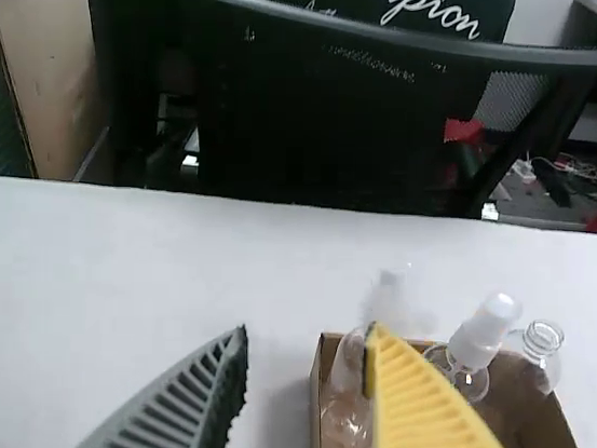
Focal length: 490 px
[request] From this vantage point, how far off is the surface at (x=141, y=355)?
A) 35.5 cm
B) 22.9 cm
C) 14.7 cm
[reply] A
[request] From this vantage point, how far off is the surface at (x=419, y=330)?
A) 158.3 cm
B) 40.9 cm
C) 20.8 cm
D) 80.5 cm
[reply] B
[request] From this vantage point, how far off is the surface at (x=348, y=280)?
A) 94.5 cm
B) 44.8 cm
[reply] B
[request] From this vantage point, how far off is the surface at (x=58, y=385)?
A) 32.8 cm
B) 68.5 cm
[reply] A
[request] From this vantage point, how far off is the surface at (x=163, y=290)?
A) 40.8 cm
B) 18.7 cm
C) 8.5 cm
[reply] A
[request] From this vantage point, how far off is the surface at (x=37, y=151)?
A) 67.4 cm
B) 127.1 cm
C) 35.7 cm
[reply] B
